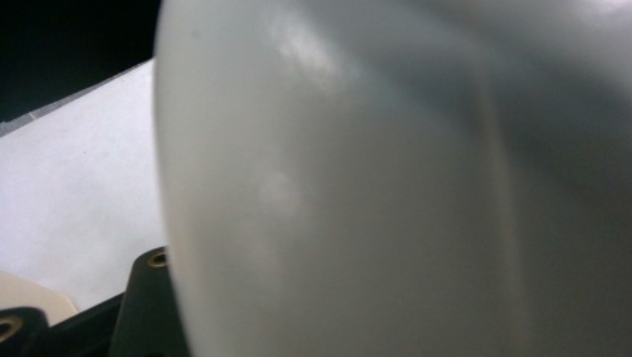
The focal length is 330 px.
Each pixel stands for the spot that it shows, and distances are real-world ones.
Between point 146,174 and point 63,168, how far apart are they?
0.07 metres

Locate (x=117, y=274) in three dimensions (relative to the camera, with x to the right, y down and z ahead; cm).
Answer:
(-14.0, 6.8, 22.7)

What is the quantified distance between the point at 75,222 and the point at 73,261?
33 mm

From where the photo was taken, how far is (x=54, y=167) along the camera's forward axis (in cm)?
27.7

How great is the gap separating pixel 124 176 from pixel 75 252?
69mm

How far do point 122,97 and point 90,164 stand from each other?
0.09 metres

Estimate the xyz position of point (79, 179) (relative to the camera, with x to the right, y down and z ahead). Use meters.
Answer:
(-0.199, 0.001, 0.271)

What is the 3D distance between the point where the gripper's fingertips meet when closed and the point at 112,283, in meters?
0.20

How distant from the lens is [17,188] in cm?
26.5

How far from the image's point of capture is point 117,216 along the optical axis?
9.94 inches

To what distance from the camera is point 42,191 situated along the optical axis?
0.26 metres

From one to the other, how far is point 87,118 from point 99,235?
0.442ft

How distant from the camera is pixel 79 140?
29.5cm

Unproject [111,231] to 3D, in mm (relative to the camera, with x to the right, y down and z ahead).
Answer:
(-156, 41, 245)

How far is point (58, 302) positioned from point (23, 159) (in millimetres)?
150

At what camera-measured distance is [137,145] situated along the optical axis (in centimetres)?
29.3

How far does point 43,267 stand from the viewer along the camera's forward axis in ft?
0.75

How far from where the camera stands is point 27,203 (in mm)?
257

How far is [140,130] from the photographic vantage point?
11.95 inches
